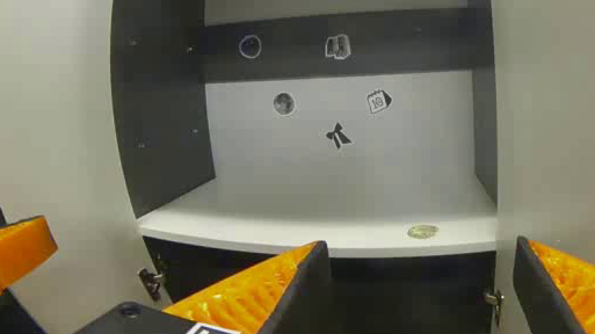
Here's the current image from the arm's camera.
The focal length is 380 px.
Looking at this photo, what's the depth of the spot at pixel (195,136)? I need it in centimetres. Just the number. 66.6
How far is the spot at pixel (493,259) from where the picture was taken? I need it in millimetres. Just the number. 363
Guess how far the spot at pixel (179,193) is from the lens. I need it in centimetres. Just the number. 61.5
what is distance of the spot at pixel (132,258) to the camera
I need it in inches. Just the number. 18.4
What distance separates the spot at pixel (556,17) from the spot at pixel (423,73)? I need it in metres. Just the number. 0.423
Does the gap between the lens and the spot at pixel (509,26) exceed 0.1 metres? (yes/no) yes
